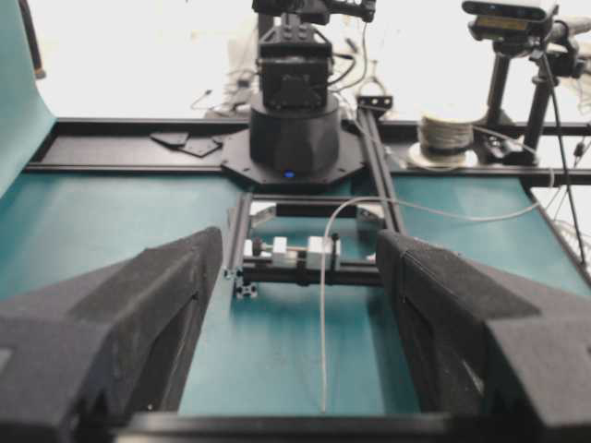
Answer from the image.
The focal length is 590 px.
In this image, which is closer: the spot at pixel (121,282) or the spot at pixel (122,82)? It's the spot at pixel (121,282).
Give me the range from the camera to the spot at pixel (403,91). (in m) 1.124 m from the camera.
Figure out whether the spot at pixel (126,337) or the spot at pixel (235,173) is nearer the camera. The closer one is the spot at pixel (126,337).
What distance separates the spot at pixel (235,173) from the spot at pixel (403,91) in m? I'd say 0.479 m.
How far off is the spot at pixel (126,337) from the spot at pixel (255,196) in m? The distance is about 0.597 m.
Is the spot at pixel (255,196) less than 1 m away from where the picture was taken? yes
